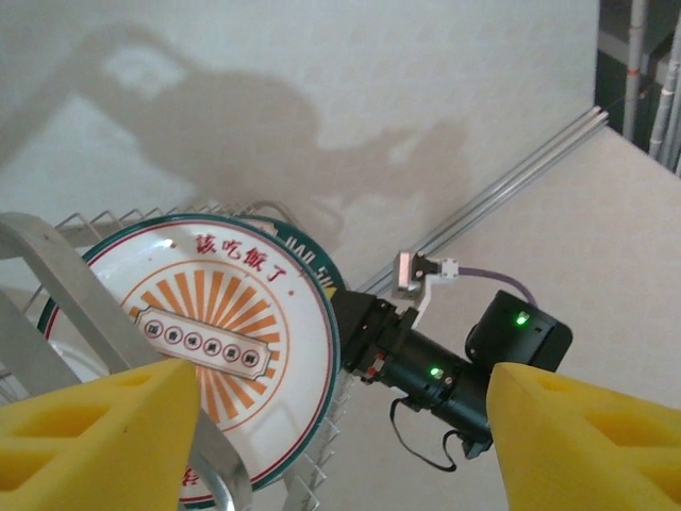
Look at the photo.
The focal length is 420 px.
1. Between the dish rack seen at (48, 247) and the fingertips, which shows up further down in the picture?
The fingertips
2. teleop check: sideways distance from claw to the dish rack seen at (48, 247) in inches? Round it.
Left: 5 inches
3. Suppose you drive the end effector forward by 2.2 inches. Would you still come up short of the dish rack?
Yes
